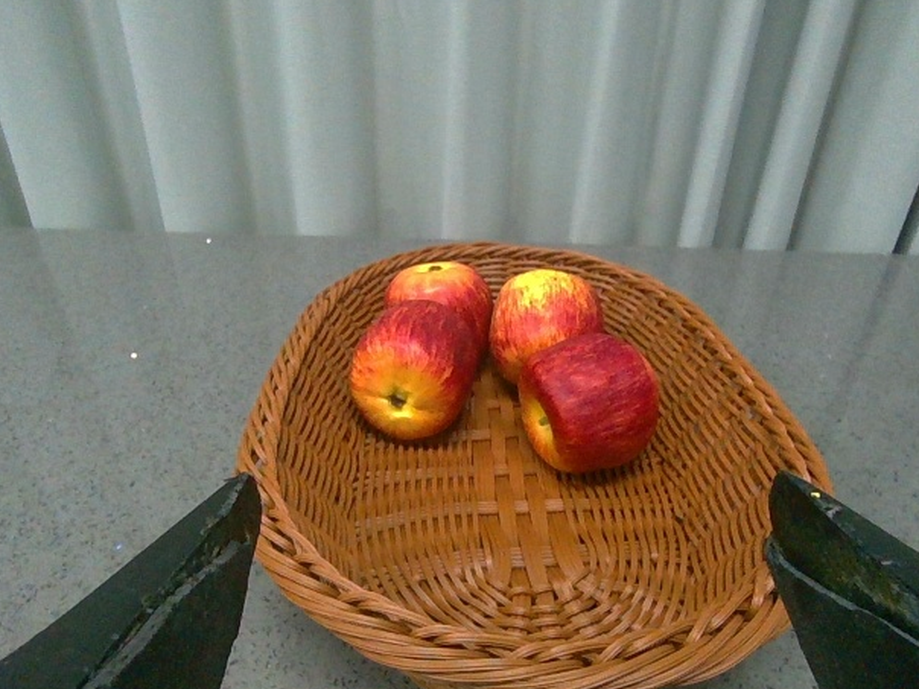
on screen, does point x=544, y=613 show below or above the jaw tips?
below
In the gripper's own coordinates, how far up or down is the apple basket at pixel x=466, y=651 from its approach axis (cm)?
down by 8.6 cm
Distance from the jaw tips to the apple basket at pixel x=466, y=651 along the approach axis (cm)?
2.7 cm
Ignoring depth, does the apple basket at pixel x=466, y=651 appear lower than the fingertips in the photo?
yes
